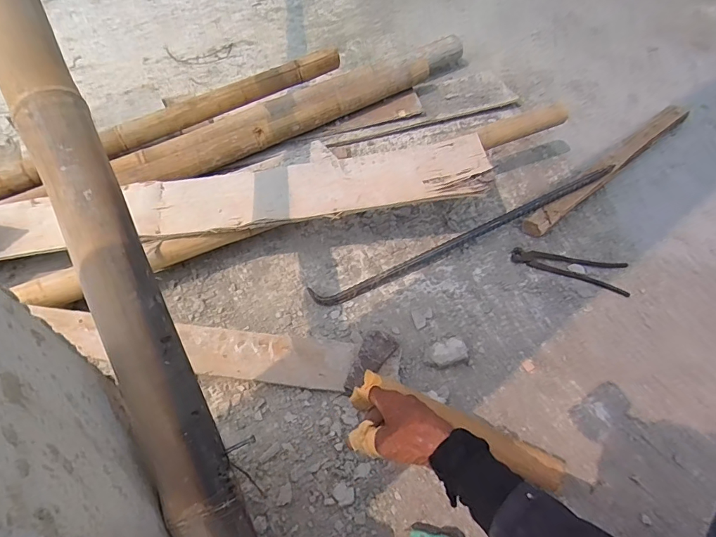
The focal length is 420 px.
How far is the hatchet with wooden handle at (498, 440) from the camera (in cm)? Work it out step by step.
Opposite edges: (350, 396), (555, 491)
True size: about 34.5 cm
Apparent size = sqrt((555 - 350)^2 + (491 - 396)^2) = 226 px
Depth = focal length * true size / apparent size = 420 * 34.5 / 226 = 64.1 cm
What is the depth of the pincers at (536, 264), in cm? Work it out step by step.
Opposite edges: (510, 256), (630, 294)
True size: about 24.9 cm
Apparent size = sqrt((630 - 510)^2 + (294 - 256)^2) = 126 px
Depth = focal length * true size / apparent size = 420 * 24.9 / 126 = 83.0 cm
